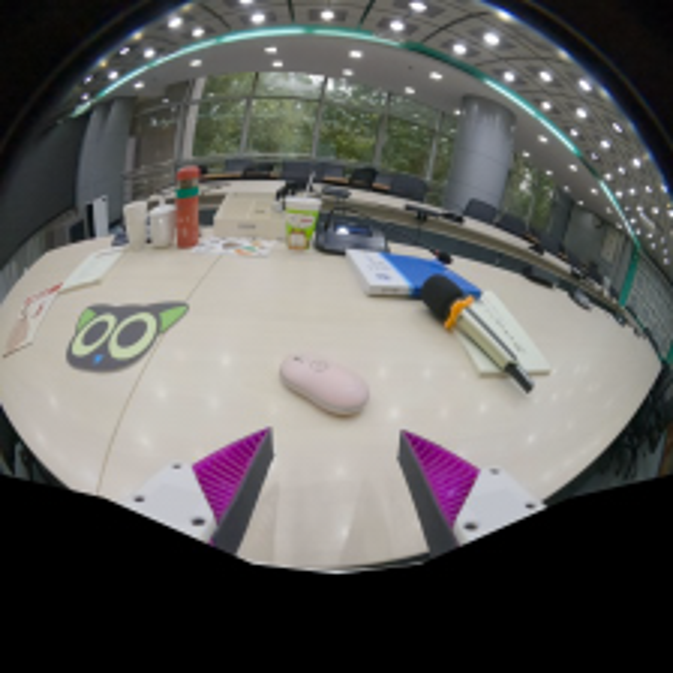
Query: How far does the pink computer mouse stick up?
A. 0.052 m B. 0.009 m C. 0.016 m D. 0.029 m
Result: D. 0.029 m
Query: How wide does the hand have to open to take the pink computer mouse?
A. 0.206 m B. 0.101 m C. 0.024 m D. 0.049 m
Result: D. 0.049 m
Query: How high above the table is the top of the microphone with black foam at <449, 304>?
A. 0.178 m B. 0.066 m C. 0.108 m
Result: B. 0.066 m
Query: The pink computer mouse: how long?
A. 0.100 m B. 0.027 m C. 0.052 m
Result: A. 0.100 m
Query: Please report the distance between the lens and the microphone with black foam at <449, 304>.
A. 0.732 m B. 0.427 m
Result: B. 0.427 m
